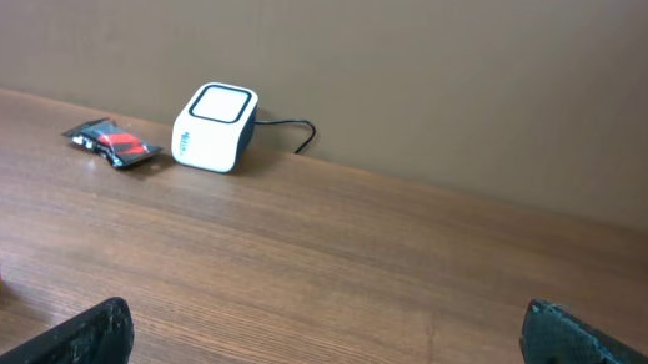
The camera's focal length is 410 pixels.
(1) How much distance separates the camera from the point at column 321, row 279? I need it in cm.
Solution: 39.4 centimetres
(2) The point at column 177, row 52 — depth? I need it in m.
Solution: 0.631 metres
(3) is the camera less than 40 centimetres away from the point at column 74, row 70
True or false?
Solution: false
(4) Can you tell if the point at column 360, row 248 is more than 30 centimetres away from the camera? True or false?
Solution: true
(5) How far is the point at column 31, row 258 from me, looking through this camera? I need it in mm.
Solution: 353 millimetres
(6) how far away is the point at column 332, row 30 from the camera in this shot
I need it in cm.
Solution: 57.7 centimetres
